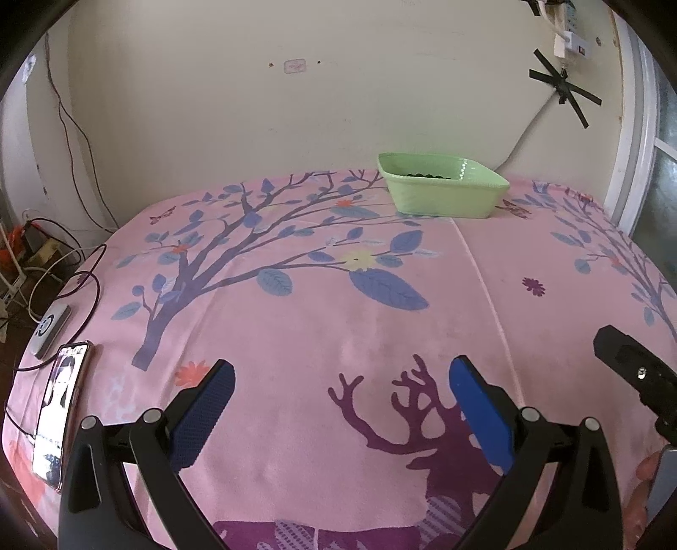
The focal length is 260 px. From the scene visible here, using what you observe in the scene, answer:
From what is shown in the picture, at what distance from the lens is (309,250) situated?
261 millimetres

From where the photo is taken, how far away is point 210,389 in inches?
3.21

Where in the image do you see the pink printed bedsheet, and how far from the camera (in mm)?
(322,322), 191 mm

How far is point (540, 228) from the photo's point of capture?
0.924ft

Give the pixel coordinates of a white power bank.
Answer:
(53, 328)

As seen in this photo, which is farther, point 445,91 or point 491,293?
point 445,91

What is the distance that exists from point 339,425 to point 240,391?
6.7cm

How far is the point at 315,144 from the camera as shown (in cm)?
40.1

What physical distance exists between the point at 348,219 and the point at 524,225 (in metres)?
0.248

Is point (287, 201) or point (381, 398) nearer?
point (381, 398)

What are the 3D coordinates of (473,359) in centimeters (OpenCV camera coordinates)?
(9.1, 4.9, 15.5)

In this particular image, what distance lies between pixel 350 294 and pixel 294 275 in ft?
0.186

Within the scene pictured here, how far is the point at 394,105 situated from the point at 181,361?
45.0 cm

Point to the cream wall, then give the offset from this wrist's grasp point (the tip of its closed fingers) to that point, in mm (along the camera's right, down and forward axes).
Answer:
[296, 119], offset (-71, -319, 236)

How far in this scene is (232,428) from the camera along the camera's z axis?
5.18 inches

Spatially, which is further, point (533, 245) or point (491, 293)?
point (533, 245)

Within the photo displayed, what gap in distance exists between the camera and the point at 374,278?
22.2cm

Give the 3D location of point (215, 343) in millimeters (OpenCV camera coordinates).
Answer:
(-95, 43, 180)

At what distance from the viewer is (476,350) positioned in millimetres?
159

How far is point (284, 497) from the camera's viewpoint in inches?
4.01
